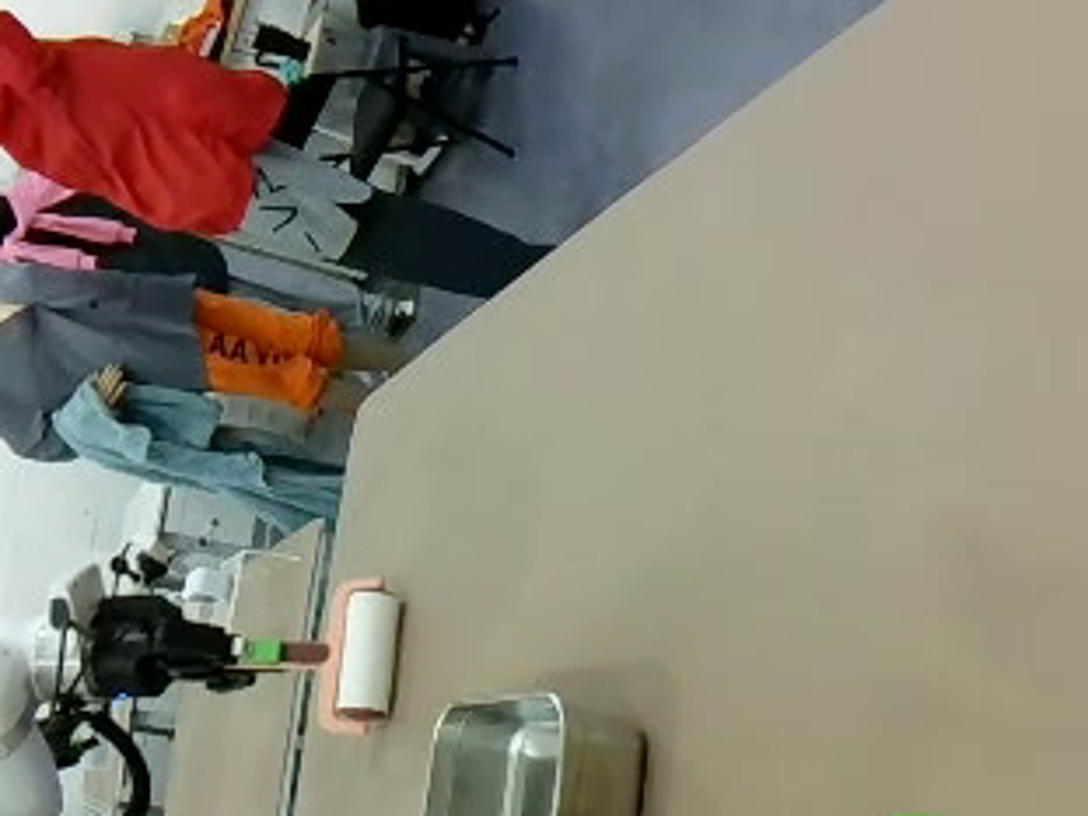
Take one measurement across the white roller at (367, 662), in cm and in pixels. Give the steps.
True size ~ 10.8 cm
Opposite edges: (361, 719), (376, 590)
Size in pixels = sqrt((376 - 361)**2 + (719 - 590)**2) = 130 px
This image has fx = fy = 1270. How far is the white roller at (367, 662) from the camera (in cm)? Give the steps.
Depth = focal length * true size / size in pixels = 1270 * 10.8 / 130 = 105.5 cm
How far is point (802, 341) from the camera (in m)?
0.613
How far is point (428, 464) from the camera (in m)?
1.084
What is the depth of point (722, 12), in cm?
261.8
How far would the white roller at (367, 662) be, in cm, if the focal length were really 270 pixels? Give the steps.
Depth = focal length * true size / size in pixels = 270 * 10.8 / 130 = 22.4 cm
